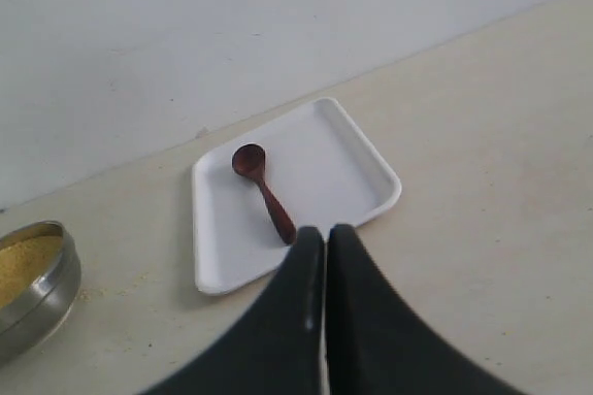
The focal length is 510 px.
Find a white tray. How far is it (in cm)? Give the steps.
Location: (328, 175)
Edge pixels: (193, 234), (372, 145)
Size in pixels = √((372 - 193)² + (234 - 145)²) = 200 px
Physical size ≈ 19.6 cm
Depth = focal length × physical size / size in pixels = 510 × 19.6 / 200 = 50.0 cm
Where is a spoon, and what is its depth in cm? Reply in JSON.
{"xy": [249, 160], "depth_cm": 57.3}
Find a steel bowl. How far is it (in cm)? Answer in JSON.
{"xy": [42, 306], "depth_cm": 43.7}
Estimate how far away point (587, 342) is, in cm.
28.5
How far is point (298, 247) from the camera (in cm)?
10.2
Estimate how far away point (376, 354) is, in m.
0.068
